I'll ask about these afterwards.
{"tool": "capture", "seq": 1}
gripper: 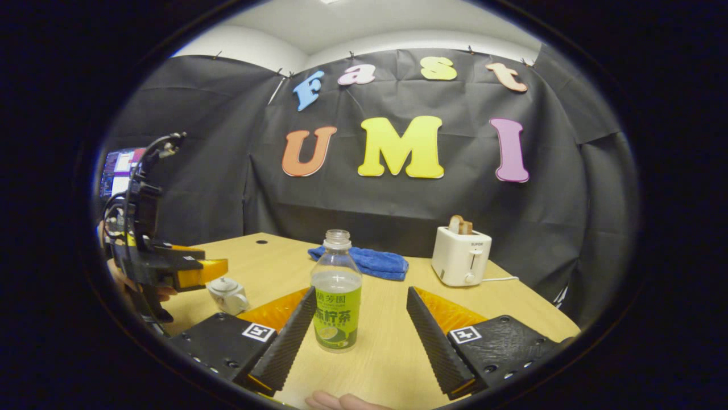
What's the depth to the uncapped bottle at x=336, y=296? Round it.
about 17 cm

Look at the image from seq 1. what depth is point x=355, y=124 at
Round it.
about 80 cm

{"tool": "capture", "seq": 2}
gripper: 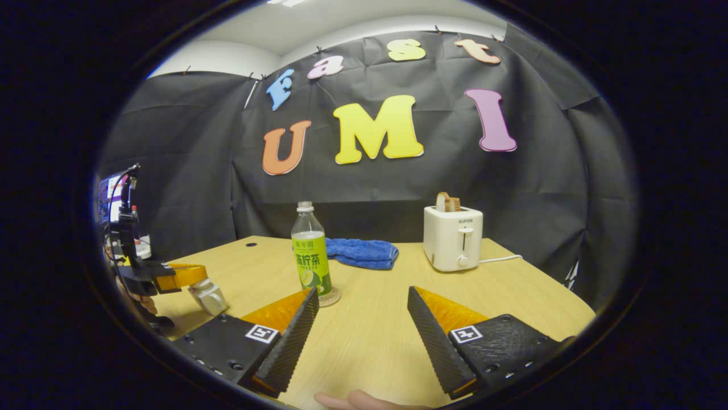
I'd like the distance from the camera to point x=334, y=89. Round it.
about 73 cm

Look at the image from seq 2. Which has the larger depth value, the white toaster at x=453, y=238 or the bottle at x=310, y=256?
the white toaster

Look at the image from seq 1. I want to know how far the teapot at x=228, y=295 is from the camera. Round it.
about 20 cm

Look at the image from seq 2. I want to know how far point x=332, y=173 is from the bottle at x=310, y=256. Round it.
about 52 cm

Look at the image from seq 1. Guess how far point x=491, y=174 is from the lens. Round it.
about 54 cm

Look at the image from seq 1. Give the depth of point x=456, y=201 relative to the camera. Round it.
about 61 cm

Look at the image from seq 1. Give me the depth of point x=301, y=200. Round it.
about 87 cm

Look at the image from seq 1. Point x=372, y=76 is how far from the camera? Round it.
about 80 cm

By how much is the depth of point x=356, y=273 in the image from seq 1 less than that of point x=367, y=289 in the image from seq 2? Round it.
16 cm

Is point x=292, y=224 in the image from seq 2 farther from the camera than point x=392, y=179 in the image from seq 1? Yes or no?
yes

